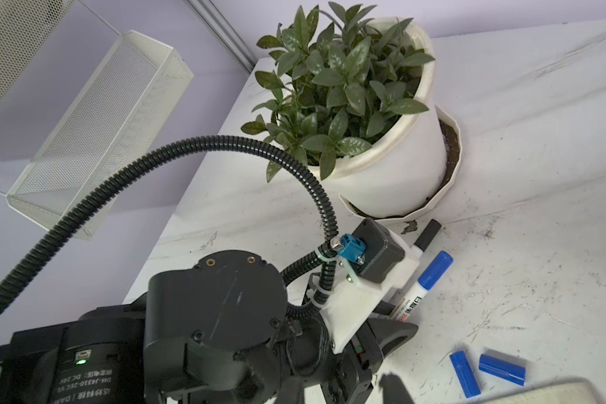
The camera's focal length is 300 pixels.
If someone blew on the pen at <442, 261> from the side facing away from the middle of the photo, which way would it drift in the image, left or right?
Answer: Left
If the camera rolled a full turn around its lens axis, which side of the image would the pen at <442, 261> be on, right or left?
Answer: Right
